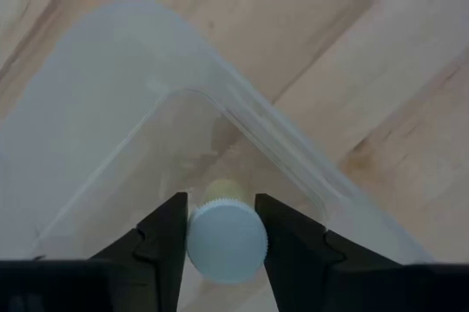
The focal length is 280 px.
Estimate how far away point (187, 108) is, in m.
0.164
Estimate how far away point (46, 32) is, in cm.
17.2
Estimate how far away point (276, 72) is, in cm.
15.4
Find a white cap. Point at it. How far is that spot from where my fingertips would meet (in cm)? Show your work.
Where the fingertips would meet: at (225, 207), depth ≈ 11.0 cm
White cap: at (227, 233), depth ≈ 8.6 cm
Forward = object depth - fingertip depth = 8.6 - 11.0 = -2.4 cm
Right of the fingertips ≈ -0.1 cm
Down from the fingertips ≈ 0.4 cm
Total distance = sqrt(forward^2 + right^2 + down^2) = sqrt((-2.4)^2 + (-0.1)^2 + 0.4^2) = 2.4 cm
